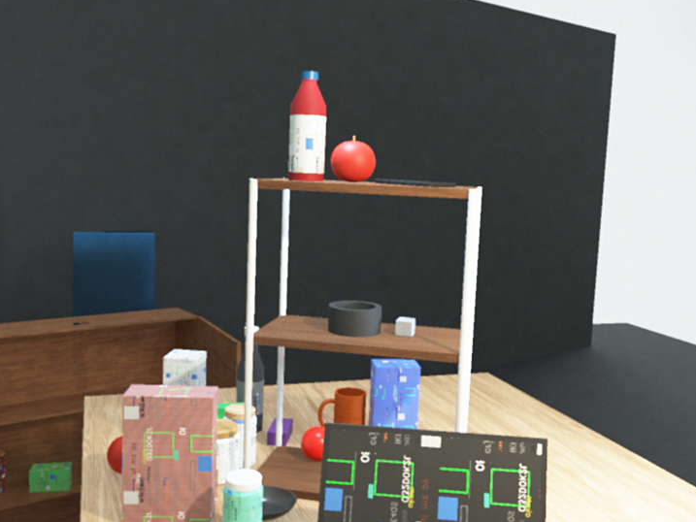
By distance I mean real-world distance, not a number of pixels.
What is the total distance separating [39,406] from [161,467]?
147.8cm

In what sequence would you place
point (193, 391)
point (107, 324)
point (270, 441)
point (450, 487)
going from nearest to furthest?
point (450, 487), point (193, 391), point (270, 441), point (107, 324)

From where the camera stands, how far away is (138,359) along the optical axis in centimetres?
274.4

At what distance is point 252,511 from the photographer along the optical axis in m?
1.156

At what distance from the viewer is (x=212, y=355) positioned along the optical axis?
99.71 inches

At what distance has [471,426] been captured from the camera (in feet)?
5.727

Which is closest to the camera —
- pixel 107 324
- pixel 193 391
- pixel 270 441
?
pixel 193 391

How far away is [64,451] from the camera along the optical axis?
2.622 m

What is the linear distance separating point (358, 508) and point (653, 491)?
656 millimetres

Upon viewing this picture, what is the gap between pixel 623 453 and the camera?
5.290ft

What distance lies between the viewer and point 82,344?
8.573ft

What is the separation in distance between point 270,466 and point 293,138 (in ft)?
2.052

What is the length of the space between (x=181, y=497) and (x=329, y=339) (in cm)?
35.7

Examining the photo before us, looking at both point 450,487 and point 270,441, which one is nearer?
point 450,487

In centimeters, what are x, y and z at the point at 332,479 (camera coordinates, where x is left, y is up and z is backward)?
(2.3, -32.7, -111.5)

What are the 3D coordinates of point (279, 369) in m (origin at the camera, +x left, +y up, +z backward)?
(0.140, -0.220, -1.518)

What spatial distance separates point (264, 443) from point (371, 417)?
236 mm

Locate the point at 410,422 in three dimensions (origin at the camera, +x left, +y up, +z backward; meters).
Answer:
(-0.134, -0.348, -1.610)

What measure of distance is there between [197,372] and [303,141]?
55.3 cm

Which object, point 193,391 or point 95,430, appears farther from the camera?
point 95,430

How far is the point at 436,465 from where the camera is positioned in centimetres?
110.6

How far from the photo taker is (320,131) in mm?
1304
